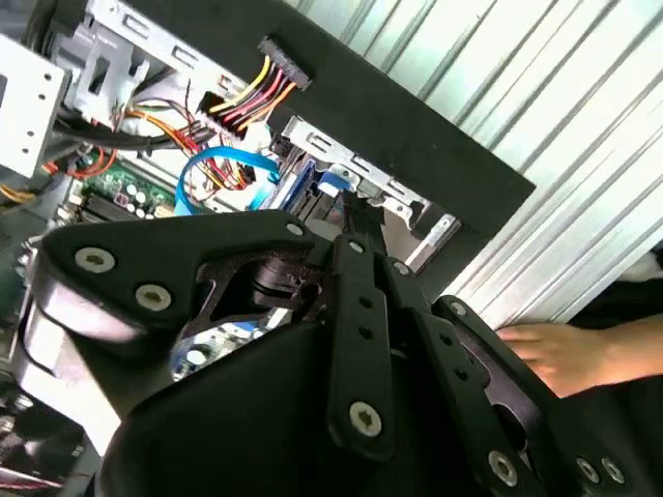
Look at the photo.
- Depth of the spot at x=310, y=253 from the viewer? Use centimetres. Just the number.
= 12.1
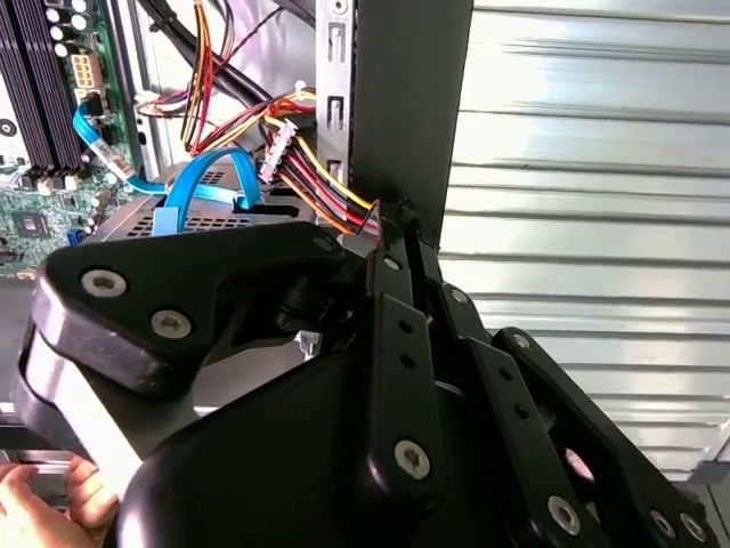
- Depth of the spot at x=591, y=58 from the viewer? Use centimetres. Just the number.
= 30.7
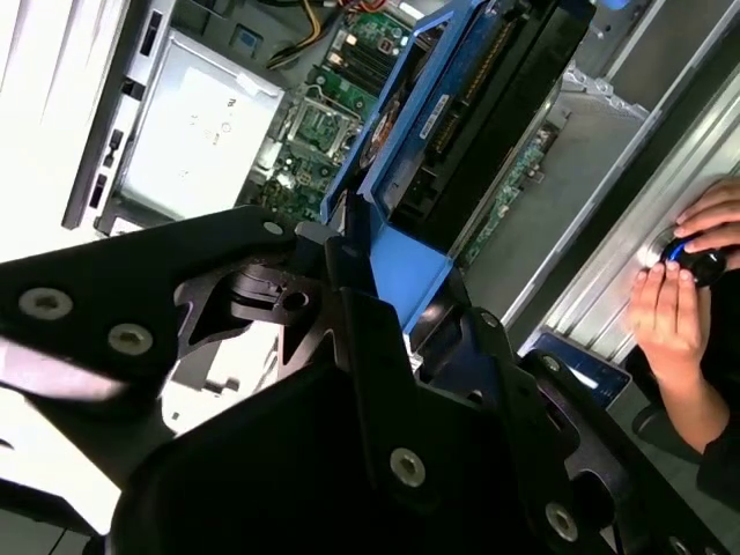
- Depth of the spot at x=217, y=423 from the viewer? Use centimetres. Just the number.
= 6.6
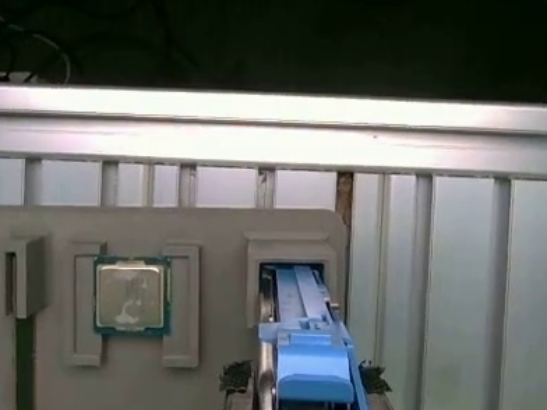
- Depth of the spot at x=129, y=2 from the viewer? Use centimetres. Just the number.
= 107.7
